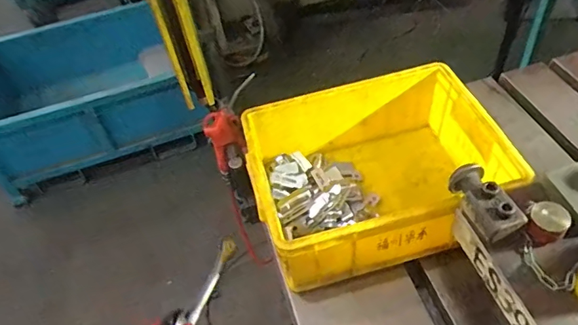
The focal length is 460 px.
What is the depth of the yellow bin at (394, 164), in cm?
68.7
